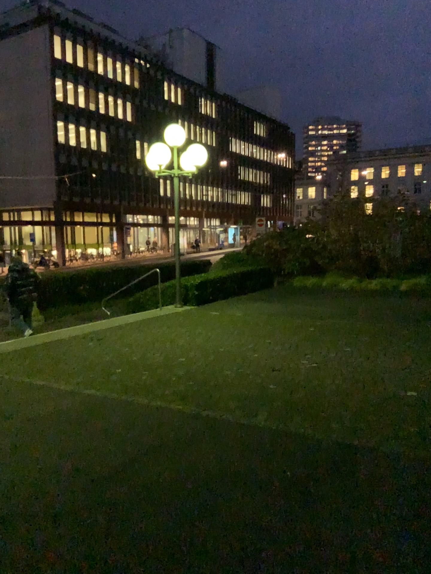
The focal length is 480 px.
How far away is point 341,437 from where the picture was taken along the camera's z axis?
379cm

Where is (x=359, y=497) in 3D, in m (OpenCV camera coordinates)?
(0.88, 1.32, 2.91)

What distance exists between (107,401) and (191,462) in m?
1.59

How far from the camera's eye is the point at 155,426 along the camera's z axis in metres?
4.12

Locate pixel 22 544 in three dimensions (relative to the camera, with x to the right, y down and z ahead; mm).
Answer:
(-1026, 1412, 2557)

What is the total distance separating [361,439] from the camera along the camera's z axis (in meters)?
3.74

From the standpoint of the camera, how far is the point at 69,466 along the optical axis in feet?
11.3

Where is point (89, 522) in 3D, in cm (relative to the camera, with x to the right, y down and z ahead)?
(-72, 139, 275)

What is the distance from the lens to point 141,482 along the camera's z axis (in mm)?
3186

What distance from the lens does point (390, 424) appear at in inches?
159

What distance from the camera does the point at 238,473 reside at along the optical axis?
10.7 feet

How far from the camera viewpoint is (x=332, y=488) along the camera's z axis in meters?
3.03

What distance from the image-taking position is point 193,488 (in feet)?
10.1

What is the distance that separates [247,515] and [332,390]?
7.63ft
